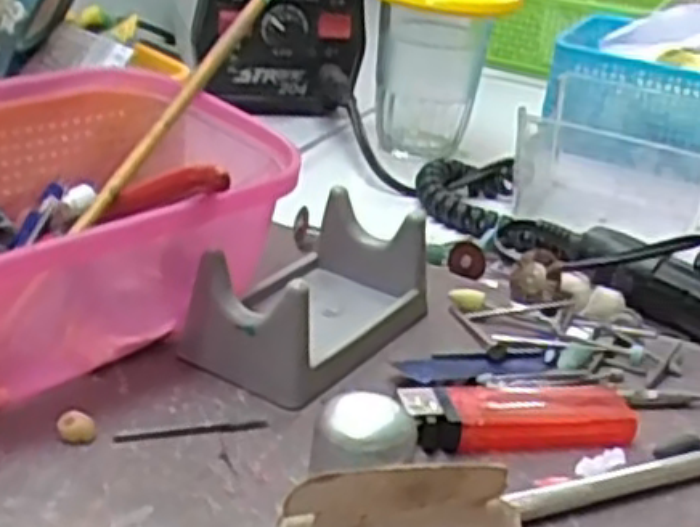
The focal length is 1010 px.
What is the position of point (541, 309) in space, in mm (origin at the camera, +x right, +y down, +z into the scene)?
(77, 18, 407)

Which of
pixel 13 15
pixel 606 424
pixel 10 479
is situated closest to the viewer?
pixel 10 479

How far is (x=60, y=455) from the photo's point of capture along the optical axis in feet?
0.98

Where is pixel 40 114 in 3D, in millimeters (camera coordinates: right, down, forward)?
(-124, -60, 405)

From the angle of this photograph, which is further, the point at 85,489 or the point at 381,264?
the point at 381,264

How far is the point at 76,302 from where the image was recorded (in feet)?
1.16

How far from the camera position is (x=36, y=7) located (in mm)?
403

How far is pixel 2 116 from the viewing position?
1.280ft

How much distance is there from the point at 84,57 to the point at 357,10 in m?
0.21

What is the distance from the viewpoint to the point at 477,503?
211 mm

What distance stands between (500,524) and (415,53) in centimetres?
38.6

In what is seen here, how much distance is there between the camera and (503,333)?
0.39m

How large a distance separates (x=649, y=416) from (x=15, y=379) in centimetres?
21.5

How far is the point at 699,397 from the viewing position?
37.0cm

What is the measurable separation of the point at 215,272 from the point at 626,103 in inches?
12.32

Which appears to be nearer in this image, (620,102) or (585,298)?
(585,298)

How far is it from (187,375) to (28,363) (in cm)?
5.3

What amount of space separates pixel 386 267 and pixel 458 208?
0.10 m

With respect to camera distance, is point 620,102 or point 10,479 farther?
point 620,102

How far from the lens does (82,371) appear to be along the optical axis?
1.111 ft

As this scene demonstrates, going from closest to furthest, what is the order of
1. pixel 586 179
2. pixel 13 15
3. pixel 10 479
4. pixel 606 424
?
pixel 10 479 → pixel 606 424 → pixel 13 15 → pixel 586 179

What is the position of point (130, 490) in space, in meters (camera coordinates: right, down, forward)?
(-0.063, 0.065, 0.289)

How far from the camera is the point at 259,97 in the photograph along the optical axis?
614 millimetres
